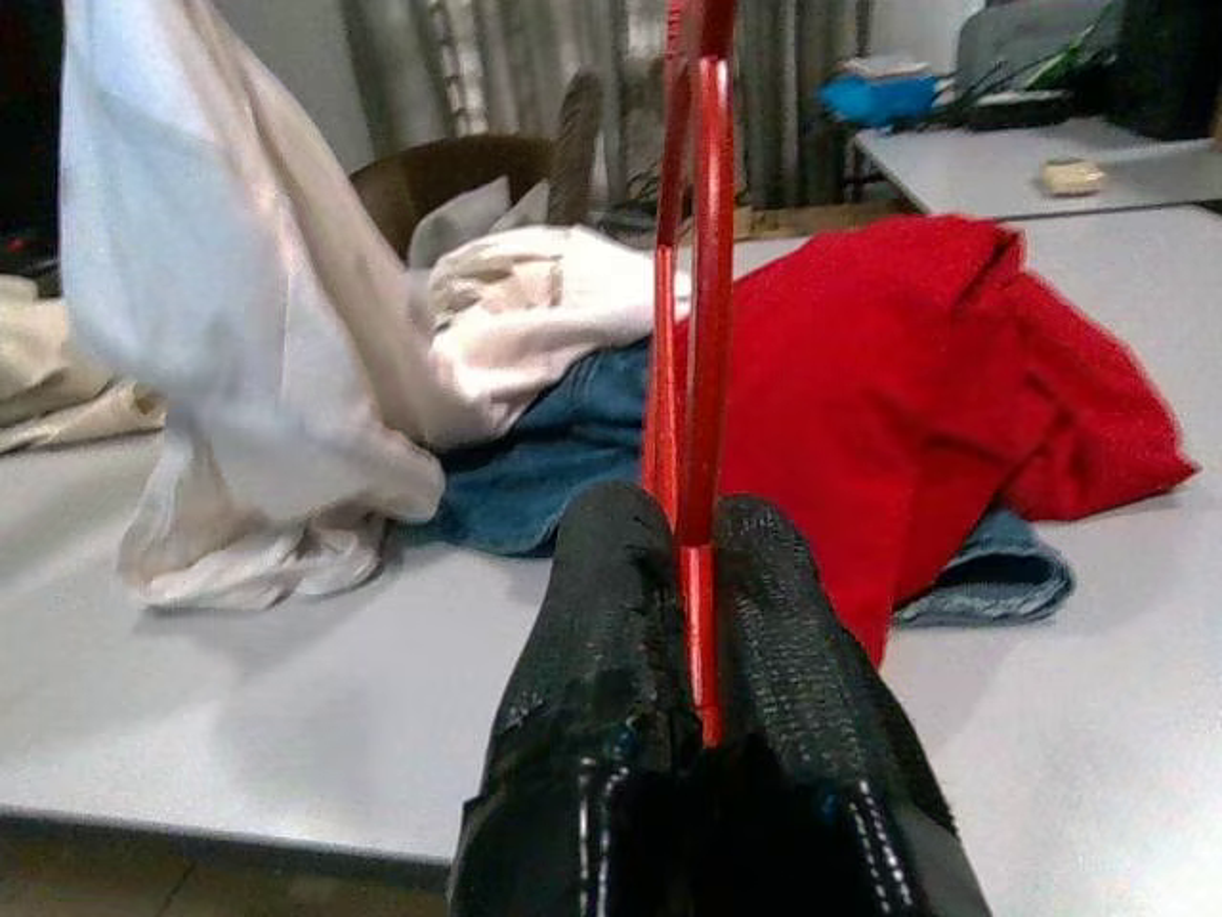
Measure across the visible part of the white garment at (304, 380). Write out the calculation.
Actual size ≈ 22.3 cm
Edges: (237, 39), (345, 587)
Size in pixels = √((345 − 237)² + (587 − 39)²) = 559 px
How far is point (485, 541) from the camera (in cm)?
35.9
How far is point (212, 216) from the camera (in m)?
0.253
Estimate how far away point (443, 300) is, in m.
0.585
